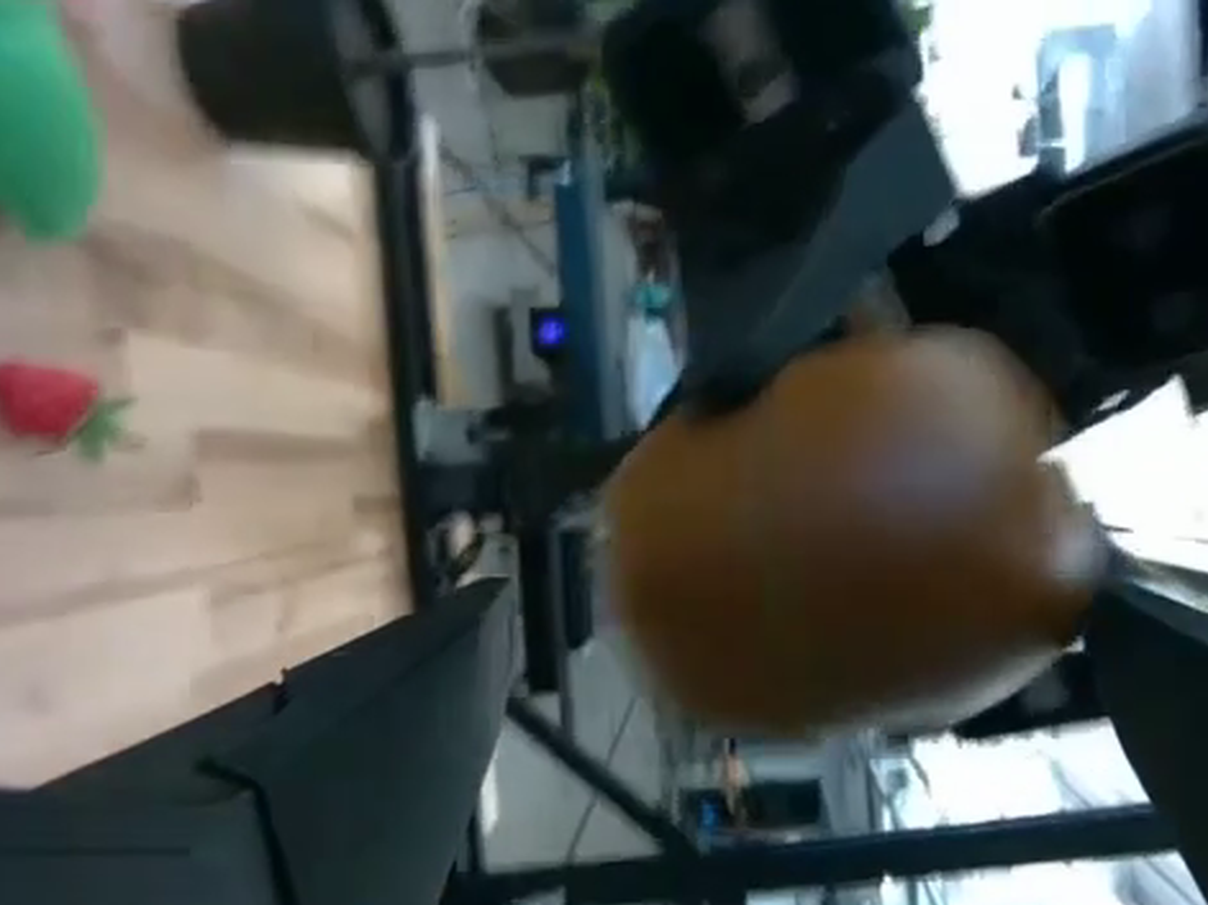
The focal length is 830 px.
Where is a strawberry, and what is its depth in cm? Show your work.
Position in the image: (52, 408)
Opposite edges: (43, 438), (67, 370)
Span in pixels = √((67 - 43)² + (438 - 370)²) = 72 px
Actual span ≈ 2.9 cm
Depth = focal length · actual span / span in pixels = 830 · 2.9 / 72 = 33.4 cm
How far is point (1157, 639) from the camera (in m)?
0.091
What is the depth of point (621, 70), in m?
0.165
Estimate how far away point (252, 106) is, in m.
0.475
